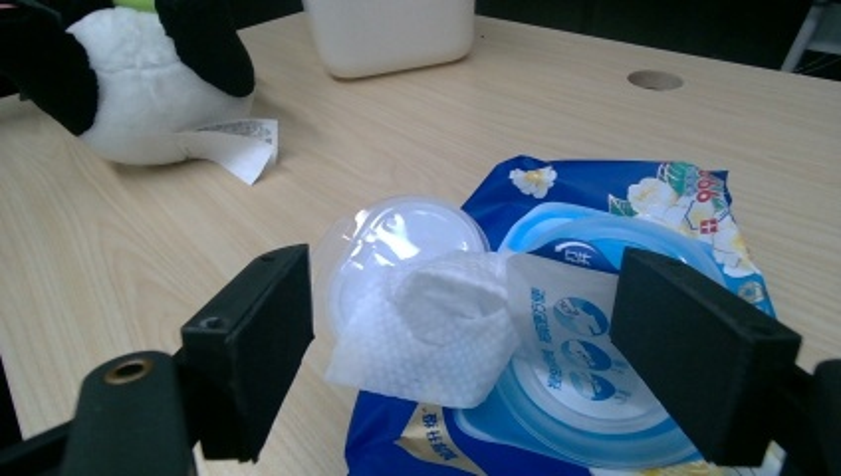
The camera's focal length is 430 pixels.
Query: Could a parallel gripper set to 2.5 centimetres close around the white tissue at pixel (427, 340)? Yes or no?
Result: no
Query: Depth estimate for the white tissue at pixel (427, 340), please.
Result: about 150 millimetres
